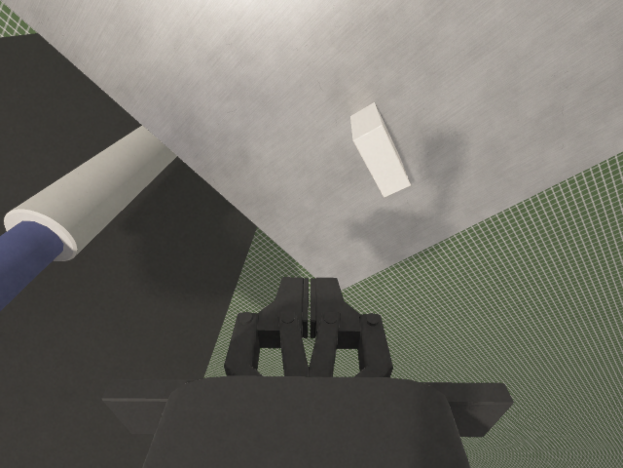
Does the spot at (577, 217) appear closer to the camera than the box near (379, 150) in this picture? Answer yes or no.

No

What's the difference between how far the spot at (404, 340) is and how far the spot at (568, 2) is from the camera?

1.403 m

Depth reading at the spot at (494, 265)?

1.264 m

What's the distance from my viewpoint to the spot at (266, 270)?

1.377 m

If you stretched a string from the spot at (568, 2) straight to the box near (379, 150), how long would it be?

0.182 m

What's the z-distance of the spot at (180, 286) from the camera?

0.642 m

Report the depth value at the spot at (304, 188).

0.352 m

